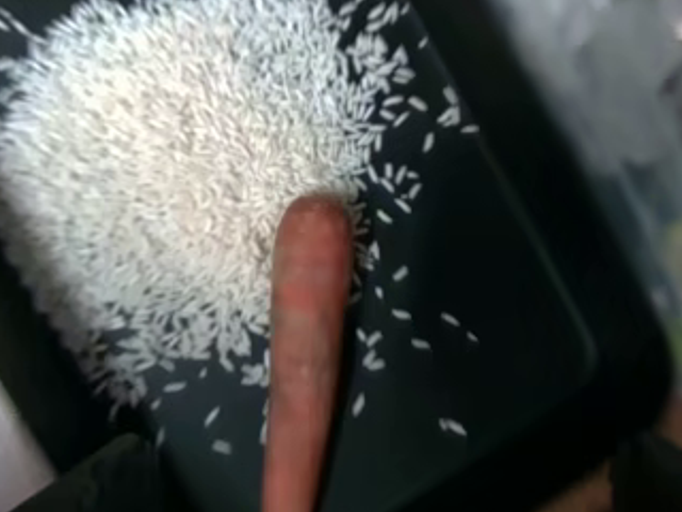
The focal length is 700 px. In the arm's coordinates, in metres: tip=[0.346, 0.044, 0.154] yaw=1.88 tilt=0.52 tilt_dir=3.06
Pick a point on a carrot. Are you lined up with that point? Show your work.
Carrot: at (314, 248)
Going straight down, the gripper lands at: (291, 338)
Gap right in the image: about 0.006 m
Gap up in the image: about 0.029 m
Image right, in the arm's axes = (cos(yaw), sin(yaw)) = (cos(1.88), sin(1.88)) = (-0.304, 0.953)
Image up, in the arm's axes = (-sin(yaw), cos(yaw)) = (-0.953, -0.304)
Move = gap right * image right + gap up * image up = 0.006 * (-0.304, 0.953) + 0.029 * (-0.953, -0.304) = (-0.029, -0.003) m
New position = tip + move = (0.346, 0.044) + (-0.029, -0.003) = (0.317, 0.041) m
Distance to move = sqrt((-0.029)^2 + (-0.003)^2) = 0.029 m
Lined up (within 0.02 m)? 0.029 >= 0.02, so no
